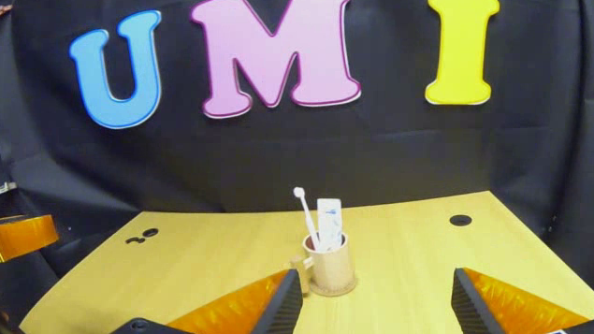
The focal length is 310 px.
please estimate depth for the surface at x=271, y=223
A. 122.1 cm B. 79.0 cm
B
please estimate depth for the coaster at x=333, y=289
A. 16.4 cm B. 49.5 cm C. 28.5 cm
B
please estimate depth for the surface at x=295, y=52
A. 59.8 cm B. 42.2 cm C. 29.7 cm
A
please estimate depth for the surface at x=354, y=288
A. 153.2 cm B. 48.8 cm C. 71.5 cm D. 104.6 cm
B
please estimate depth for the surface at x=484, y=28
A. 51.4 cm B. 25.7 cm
A
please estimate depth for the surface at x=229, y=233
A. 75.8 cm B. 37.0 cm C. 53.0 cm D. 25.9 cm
A
